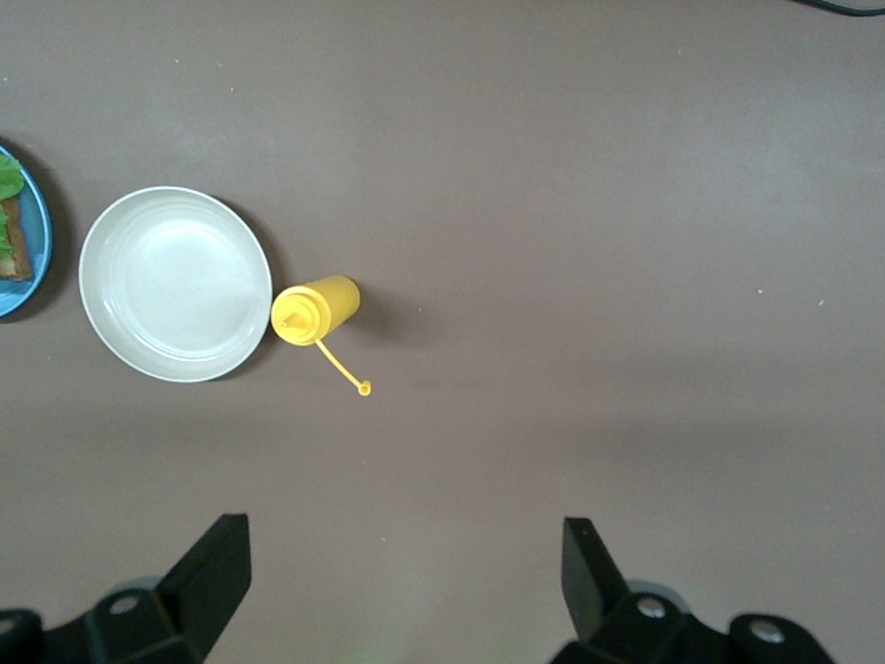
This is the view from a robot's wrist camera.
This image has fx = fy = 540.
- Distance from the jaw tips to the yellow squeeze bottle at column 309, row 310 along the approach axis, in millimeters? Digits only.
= 255
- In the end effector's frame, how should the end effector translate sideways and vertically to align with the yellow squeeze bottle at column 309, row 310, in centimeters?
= left 9.2; up 4.9
